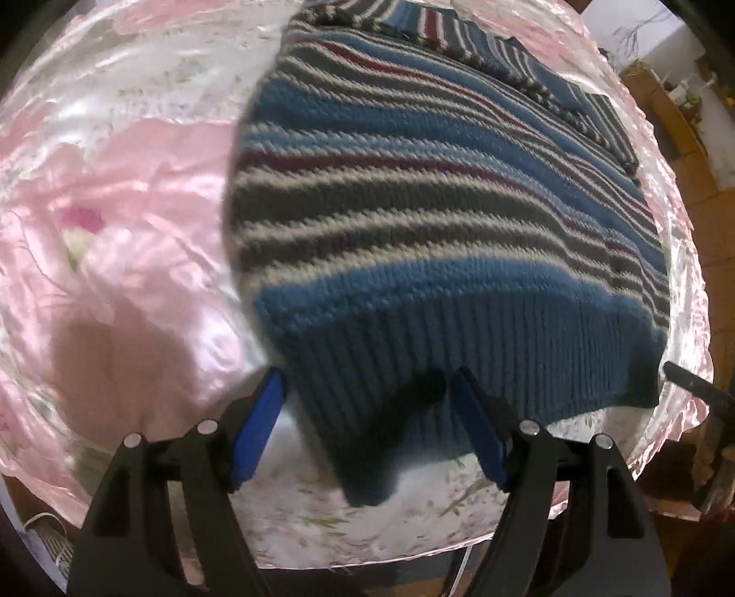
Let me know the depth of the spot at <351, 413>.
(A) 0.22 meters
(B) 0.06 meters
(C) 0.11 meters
C
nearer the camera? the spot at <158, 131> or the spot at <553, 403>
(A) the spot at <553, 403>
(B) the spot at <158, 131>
B
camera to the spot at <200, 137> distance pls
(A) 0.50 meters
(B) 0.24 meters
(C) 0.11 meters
C
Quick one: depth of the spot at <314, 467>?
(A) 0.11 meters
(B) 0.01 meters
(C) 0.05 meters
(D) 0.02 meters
A
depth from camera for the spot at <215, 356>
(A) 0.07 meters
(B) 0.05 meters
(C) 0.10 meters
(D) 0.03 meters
C
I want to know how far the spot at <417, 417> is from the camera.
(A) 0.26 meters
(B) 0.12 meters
B
